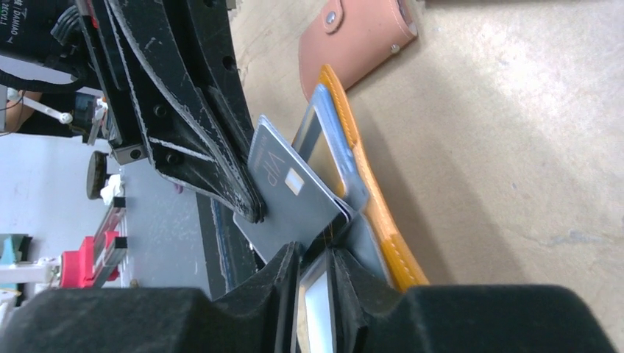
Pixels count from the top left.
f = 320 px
The left/right displacement of the card holder near x=360, y=29 relative to the tool tip is 1.5 inches to the right.
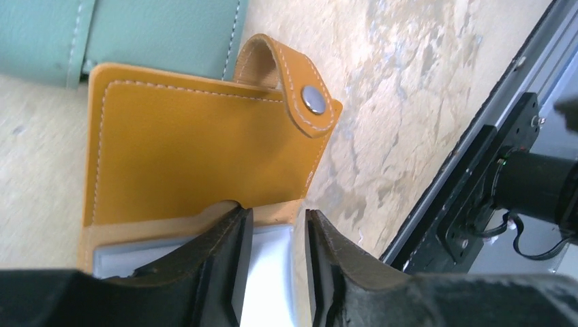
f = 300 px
The left/right displacement of the teal wallet relative to the tool tip is 2.0 inches to the left.
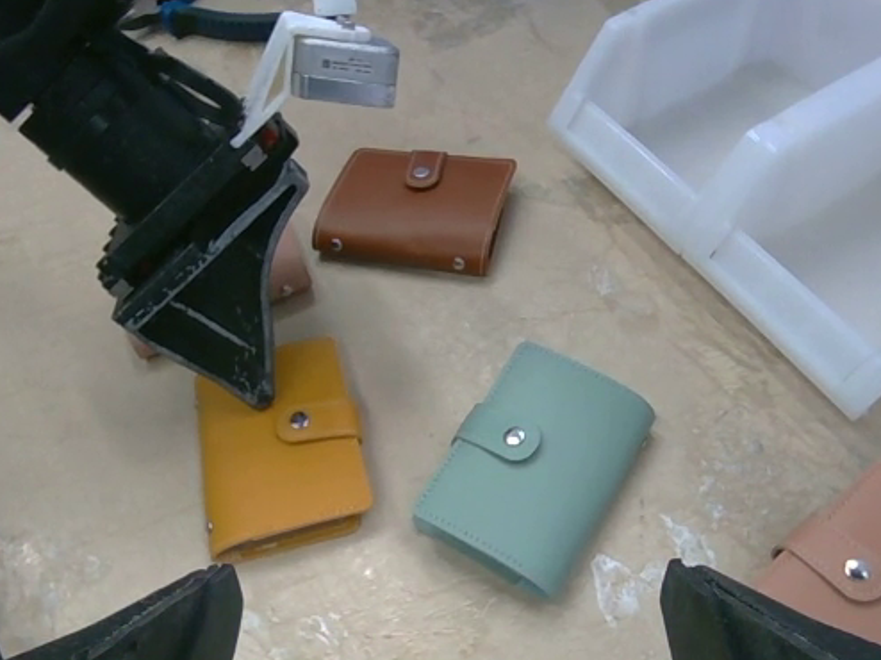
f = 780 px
The left/right displacement of the card holder near x=282, y=453 relative to the tool tip is 3.2 inches to the left.
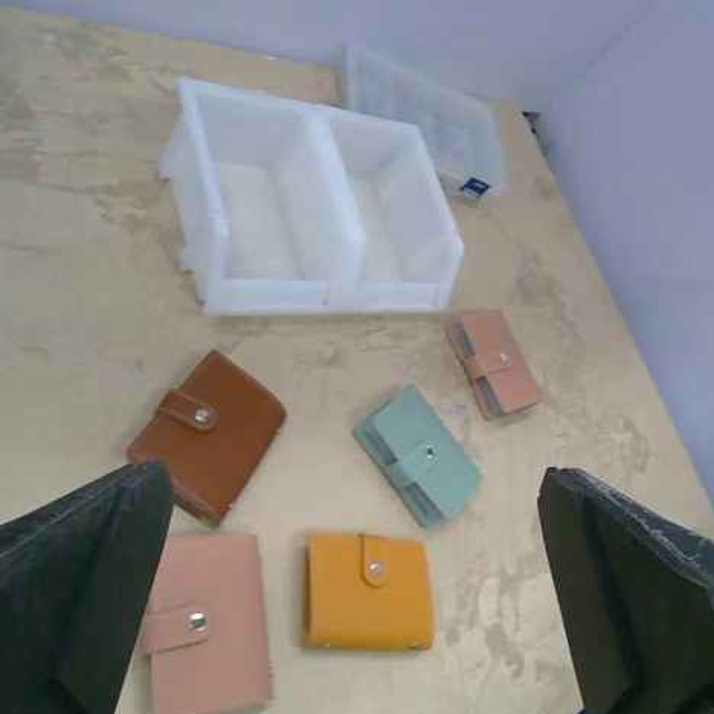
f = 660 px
The left/right displacement of the pink wallet near x=205, y=618 relative to the tool tip is 4.1 inches to the left.
